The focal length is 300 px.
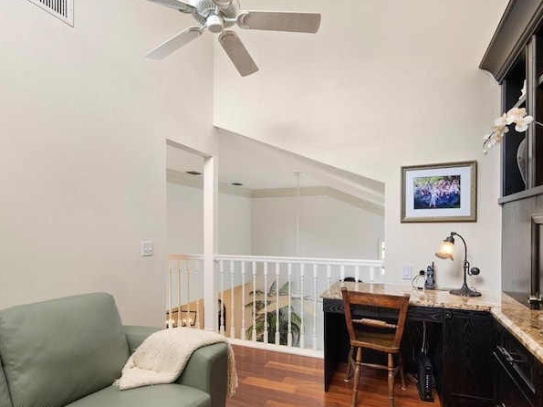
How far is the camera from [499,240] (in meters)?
2.43

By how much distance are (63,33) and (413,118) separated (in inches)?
109

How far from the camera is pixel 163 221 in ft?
8.84

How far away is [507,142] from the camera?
2.38 meters

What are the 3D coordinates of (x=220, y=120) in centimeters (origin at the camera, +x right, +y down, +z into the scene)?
(-58, -94, 345)

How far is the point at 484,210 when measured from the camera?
2502 mm

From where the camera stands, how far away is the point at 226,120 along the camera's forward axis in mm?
3424

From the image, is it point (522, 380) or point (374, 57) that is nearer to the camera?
point (522, 380)

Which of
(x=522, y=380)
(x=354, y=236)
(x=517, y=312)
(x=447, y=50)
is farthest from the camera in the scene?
(x=354, y=236)

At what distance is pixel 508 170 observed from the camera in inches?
92.8

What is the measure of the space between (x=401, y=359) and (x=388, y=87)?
2369mm

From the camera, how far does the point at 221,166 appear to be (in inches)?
206

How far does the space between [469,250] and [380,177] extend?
96 centimetres

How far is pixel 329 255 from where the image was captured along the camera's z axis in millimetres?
7417

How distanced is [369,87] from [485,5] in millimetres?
1055

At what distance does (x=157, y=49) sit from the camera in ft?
6.01

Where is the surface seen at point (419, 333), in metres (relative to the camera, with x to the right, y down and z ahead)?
(1.28, 1.12, 2.58)

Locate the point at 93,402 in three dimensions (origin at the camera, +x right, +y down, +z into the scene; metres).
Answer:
(-0.83, 0.93, 1.38)

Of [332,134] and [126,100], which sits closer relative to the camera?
[126,100]

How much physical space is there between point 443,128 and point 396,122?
1.27ft

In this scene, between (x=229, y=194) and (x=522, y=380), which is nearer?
(x=522, y=380)

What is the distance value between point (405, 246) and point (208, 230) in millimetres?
2061

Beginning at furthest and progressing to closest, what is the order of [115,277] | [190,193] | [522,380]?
[190,193] > [115,277] > [522,380]
